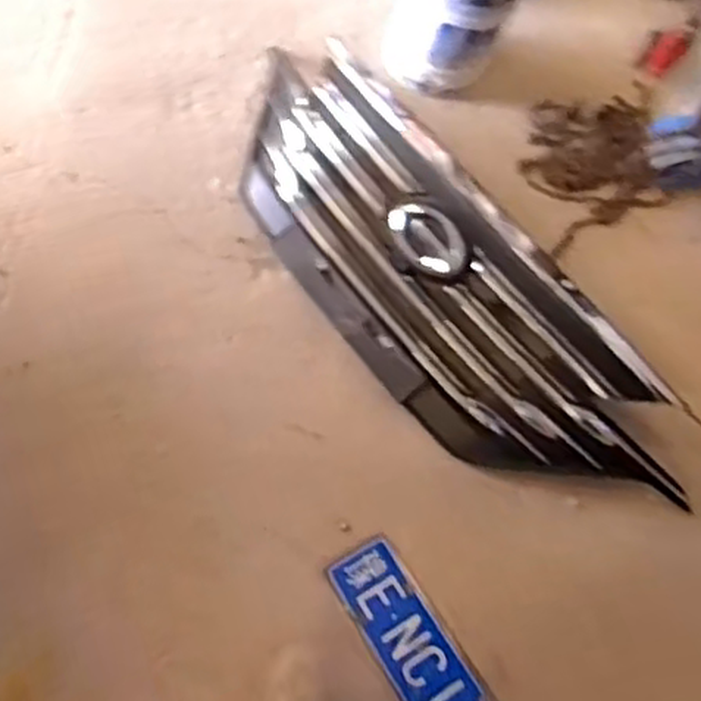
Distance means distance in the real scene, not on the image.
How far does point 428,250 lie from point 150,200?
0.659 meters

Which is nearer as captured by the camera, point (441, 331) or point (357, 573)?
point (357, 573)

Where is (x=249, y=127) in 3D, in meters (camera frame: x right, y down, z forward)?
(-0.248, -0.543, 2.029)

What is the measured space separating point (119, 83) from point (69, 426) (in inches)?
37.52

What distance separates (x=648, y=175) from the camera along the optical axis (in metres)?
2.281

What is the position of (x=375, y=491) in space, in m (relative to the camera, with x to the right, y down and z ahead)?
(0.041, 0.279, 1.764)

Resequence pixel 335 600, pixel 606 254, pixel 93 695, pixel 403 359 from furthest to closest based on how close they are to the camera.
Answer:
1. pixel 606 254
2. pixel 403 359
3. pixel 335 600
4. pixel 93 695

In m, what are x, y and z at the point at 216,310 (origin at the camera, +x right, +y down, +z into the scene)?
(-0.303, -0.090, 1.893)

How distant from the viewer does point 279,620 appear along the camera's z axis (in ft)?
5.198

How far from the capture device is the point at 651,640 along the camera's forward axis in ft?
6.049

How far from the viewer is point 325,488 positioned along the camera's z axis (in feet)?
5.683

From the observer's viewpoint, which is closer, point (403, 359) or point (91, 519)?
point (91, 519)

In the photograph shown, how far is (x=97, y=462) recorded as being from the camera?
1.638 meters

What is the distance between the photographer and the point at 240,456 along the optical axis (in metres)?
1.728

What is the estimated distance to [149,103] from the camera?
6.828 feet

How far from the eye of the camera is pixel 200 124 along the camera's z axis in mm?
2079

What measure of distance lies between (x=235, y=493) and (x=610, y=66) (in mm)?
1639

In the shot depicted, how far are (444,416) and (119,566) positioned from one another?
2.411ft

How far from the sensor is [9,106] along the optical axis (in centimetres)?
201.6

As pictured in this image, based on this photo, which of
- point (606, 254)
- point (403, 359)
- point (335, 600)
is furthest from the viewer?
point (606, 254)

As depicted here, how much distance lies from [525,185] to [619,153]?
0.278 meters

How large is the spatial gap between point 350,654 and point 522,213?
47.32 inches
